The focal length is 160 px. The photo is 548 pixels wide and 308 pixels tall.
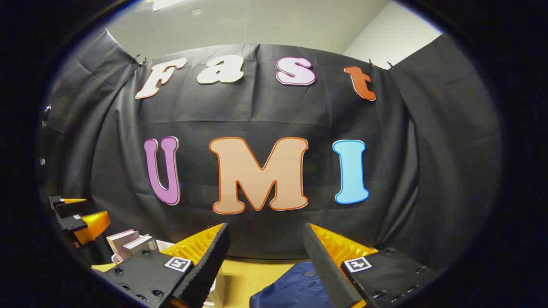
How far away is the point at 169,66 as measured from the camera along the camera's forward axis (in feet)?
1.787

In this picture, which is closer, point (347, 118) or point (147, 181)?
point (147, 181)

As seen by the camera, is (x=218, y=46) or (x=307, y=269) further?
(x=218, y=46)

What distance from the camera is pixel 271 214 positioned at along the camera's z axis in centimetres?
55.0

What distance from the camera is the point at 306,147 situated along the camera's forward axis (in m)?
0.577

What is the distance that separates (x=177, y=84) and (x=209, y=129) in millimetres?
315

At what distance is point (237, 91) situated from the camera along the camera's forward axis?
1.954 ft

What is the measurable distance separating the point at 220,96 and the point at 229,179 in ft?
1.266

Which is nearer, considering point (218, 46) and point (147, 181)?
point (147, 181)

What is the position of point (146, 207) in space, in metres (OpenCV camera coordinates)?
(-0.560, 0.264, 0.473)

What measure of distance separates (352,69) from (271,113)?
59.6 cm

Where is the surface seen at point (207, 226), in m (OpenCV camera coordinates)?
(-0.271, 0.338, 0.533)

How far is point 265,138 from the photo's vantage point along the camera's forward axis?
57.1 centimetres

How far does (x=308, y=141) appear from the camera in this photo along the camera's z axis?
1.919 ft

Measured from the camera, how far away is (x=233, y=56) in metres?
0.626

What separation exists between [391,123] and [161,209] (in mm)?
1207

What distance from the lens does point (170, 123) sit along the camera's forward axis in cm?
52.7
